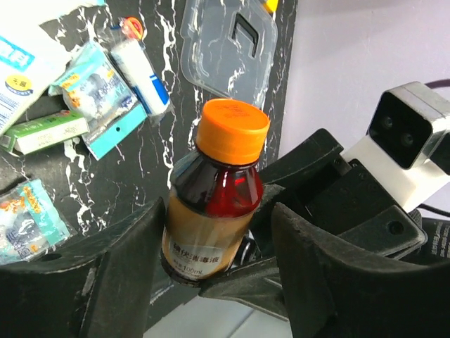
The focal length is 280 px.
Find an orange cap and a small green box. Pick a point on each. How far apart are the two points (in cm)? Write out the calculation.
Orange cap: at (233, 127), depth ≈ 10.5 cm
Small green box: at (25, 137), depth ≈ 21.1 cm
Offset in the image plane ≈ 15.6 cm
Depth offset = 21.1 - 10.5 = 10.6 cm
Distance = √(offset in the image plane² + depth offset²) = √(15.6² + 10.6²) = 18.9 cm
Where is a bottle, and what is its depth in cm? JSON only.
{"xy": [216, 191], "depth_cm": 11.6}
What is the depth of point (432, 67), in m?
0.537
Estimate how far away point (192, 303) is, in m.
0.523
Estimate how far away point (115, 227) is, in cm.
10.2
